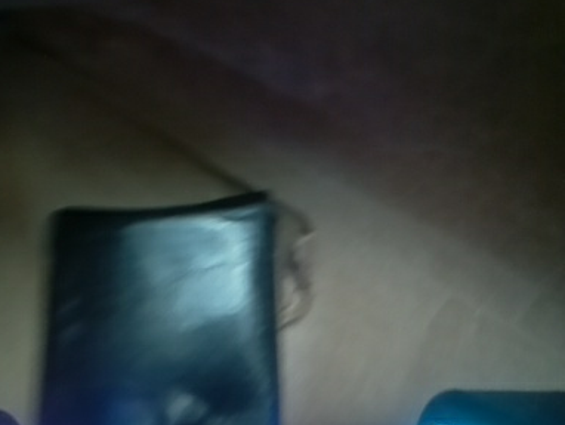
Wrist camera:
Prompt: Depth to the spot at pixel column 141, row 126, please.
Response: 11.2 centimeters

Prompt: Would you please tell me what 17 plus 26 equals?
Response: It equals 43

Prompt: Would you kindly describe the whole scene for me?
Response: The photo is blurry and dimly lit, showing a plain beige surface that fades into shadow towards the top. A dark, shiny, roughly rectangular item is at the lower left, with a thin cord-like strand beside its upper right corner. Part of a rounded teal object shows at the bottom right, and there is a hint of purple in the bottom left corner.

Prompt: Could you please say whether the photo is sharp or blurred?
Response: It is blurred

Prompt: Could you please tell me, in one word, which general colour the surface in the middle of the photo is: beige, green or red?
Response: Beige

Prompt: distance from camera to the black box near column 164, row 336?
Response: 8.0 centimeters

